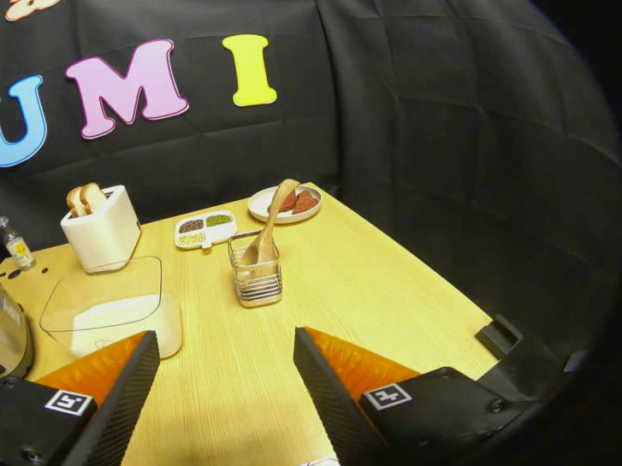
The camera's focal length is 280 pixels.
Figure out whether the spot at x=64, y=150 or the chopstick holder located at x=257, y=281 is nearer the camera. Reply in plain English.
The chopstick holder located at x=257, y=281 is closer.
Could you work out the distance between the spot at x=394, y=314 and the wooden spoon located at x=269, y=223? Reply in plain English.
Somewhere around 27.2 cm.
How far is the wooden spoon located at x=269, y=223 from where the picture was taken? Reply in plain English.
45.9 cm from the camera.
